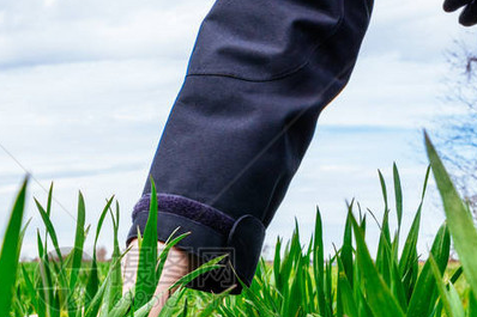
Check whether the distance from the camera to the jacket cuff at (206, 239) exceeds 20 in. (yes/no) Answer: yes
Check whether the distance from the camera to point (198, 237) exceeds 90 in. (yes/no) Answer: no
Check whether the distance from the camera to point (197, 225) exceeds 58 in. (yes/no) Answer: no
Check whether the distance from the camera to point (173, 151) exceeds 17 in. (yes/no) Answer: yes
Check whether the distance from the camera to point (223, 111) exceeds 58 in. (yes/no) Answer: no
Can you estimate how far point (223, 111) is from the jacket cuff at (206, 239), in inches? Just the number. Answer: 4.9
